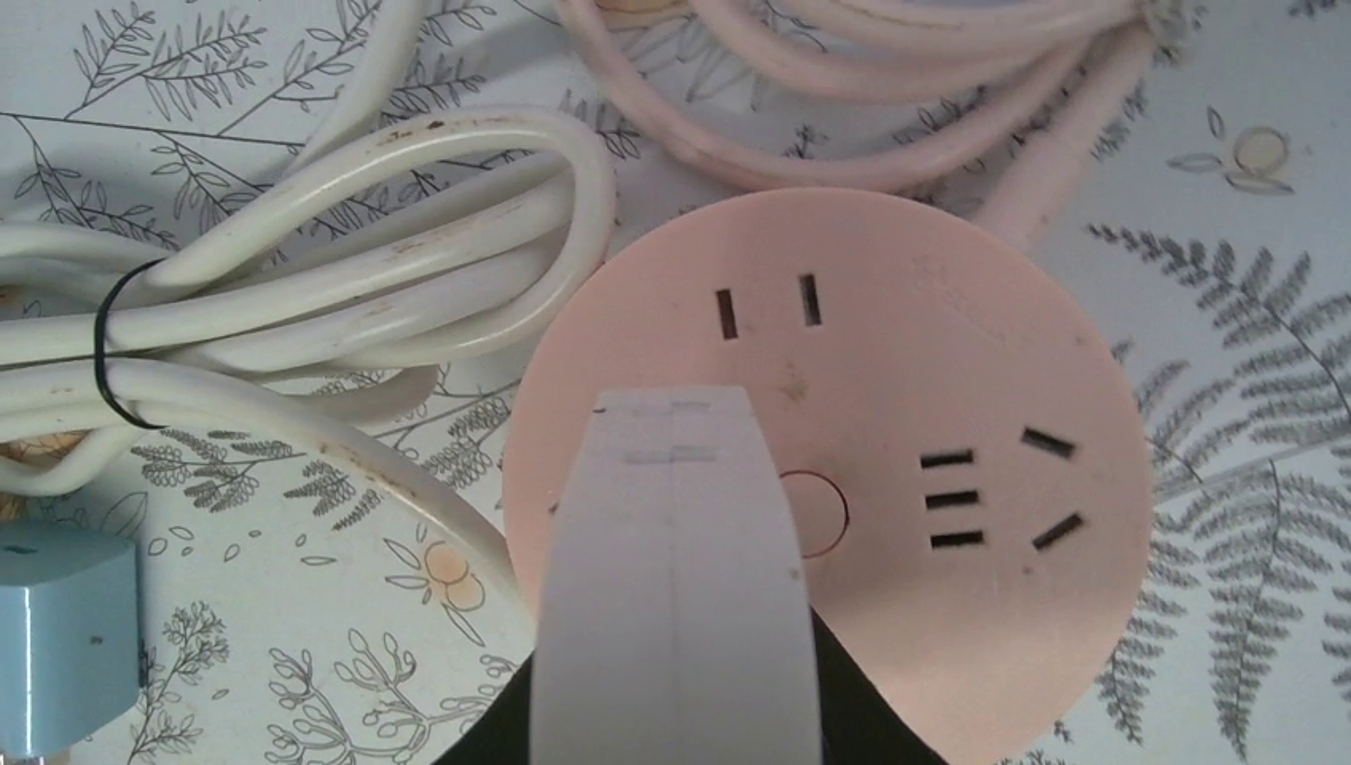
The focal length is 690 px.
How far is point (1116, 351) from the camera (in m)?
0.122
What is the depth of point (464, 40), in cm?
13.5
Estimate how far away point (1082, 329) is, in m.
0.096
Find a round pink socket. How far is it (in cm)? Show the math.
Position in the image: (892, 478)
Endpoints: (545, 335), (1146, 563)
Span in the image = sqrt((1146 - 545)^2 + (563 - 335)^2) = 643 px
Physical span ≈ 9.6 cm
Distance from the camera = focal length * physical span / span in the image = 690 * 9.6 / 643 = 10.3 cm
